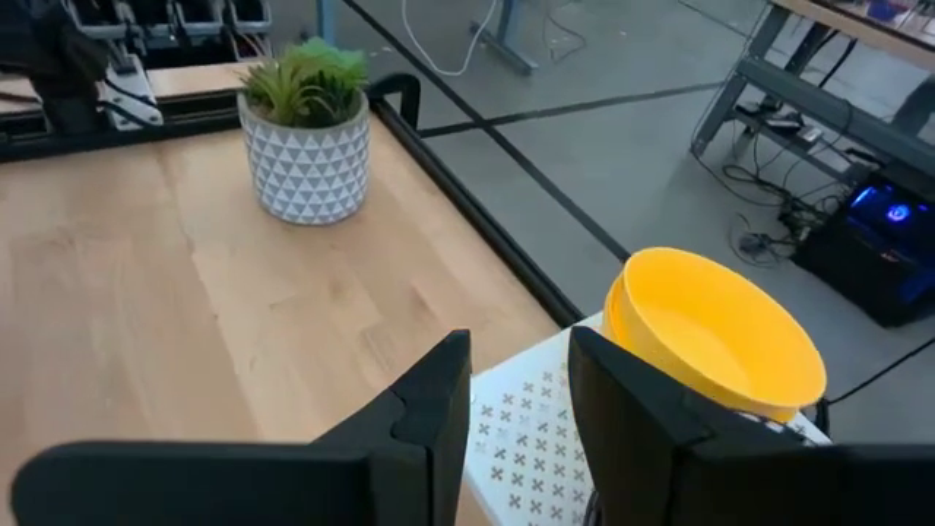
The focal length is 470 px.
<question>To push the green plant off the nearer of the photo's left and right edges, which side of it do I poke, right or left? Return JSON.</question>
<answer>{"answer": "right"}</answer>
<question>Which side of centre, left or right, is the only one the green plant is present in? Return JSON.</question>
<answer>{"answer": "left"}</answer>
